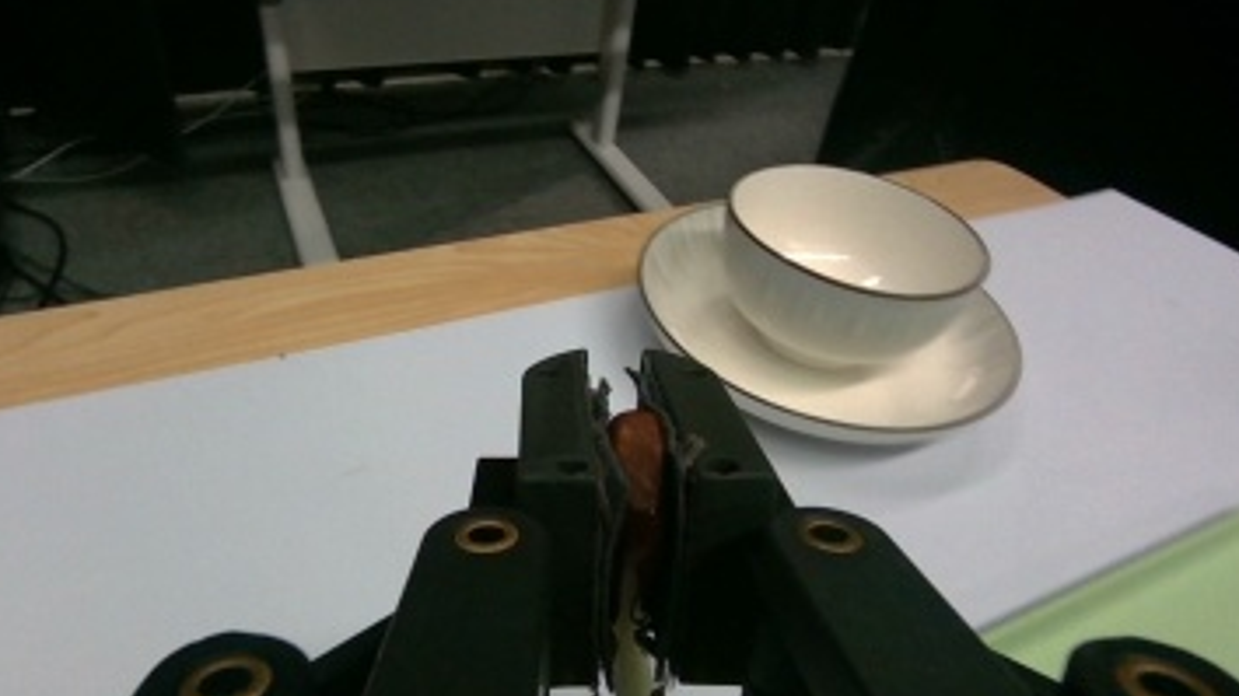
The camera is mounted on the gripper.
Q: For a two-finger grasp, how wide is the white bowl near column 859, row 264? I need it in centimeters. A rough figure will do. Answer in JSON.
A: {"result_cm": 11}
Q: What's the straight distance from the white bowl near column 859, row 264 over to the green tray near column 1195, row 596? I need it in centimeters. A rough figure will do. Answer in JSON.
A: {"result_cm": 19}
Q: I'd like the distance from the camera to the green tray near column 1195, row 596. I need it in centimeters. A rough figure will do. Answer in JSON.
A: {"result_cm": 29}
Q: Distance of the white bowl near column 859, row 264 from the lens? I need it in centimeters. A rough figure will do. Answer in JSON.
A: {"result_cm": 38}
